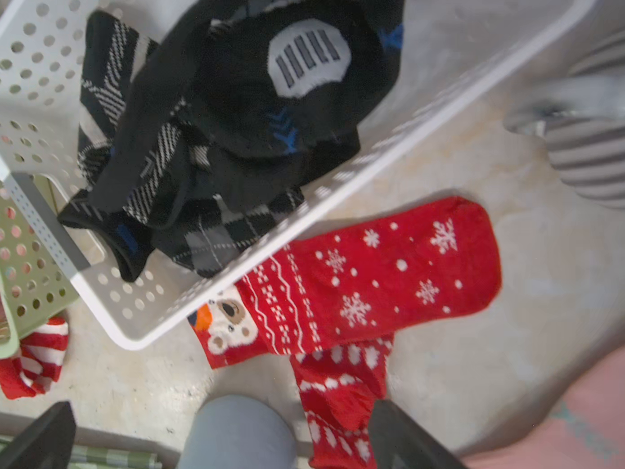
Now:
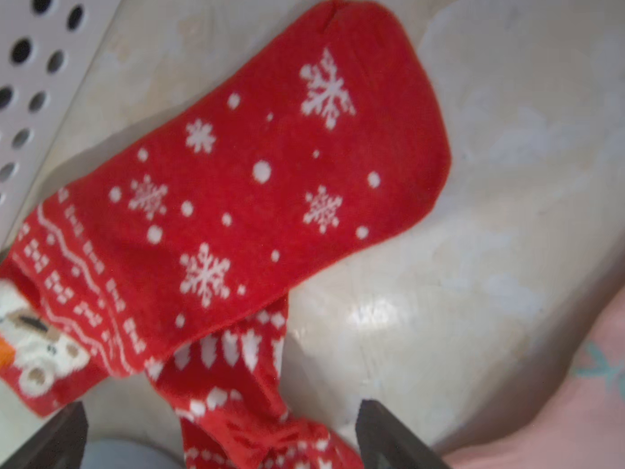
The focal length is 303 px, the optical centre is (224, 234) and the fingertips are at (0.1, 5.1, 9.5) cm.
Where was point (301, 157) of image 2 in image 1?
[423, 263]
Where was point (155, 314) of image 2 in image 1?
[327, 324]
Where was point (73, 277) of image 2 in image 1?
[280, 291]
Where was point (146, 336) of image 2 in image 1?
[320, 334]
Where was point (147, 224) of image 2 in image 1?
[332, 275]
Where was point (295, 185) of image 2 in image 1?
[416, 276]
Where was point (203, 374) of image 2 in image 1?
[333, 365]
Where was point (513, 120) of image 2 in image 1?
[537, 275]
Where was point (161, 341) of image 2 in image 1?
[328, 338]
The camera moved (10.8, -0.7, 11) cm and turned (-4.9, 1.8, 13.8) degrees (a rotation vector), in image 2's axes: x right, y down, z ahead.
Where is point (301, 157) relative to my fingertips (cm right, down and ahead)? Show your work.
Same point in image 1: (423, 263)
Lens distortion: small
Corrected for the turn = (423, 263) rotated by (4.9, -1.8, -13.8) degrees = (408, 191)
Shift in x = 408 - 301 = 107 px
Pixels from centre = 408 - 224 = 184 px
Depth = (focal length * move right - pixels from centre * move ahead) / shift = (303 * 10.8 - 184 * 11) / 107 = (3272.4 - 2024) / 107 = 1248.4 / 107 = 11.7 cm
Right of the camera ≈ 3.0 cm
Down from the camera ≈ -2.8 cm
Offset = (right, down, depth) - fingertips = (3.0, -2.8, 11.7) - (0.1, 5.1, 9.5) = (2.9, -7.9, 2.2) cm
Between the fingers? no
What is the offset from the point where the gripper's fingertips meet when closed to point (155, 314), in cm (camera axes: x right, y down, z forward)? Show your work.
Same point in image 1: (327, 324)
Lens distortion: small
Corrected for the turn = (327, 324) rotated by (4.9, -1.8, -13.8) degrees = (330, 271)
Shift in x = 330 - 155 = 175 px
Pixels from centre = 330 - 224 = 106 px
Depth = (focal length * move right - pixels from centre * move ahead) / shift = (303 * 10.8 - 106 * 11) / 175 = (3272.4 - 1166) / 175 = 2106.4 / 175 = 12.0 cm
Right of the camera ≈ -2.7 cm
Down from the camera ≈ 3.0 cm
Offset = (right, down, depth) - fingertips = (-2.7, 3.0, 12.0) - (0.1, 5.1, 9.5) = (-2.8, -2.1, 2.5) cm
Between the fingers? no
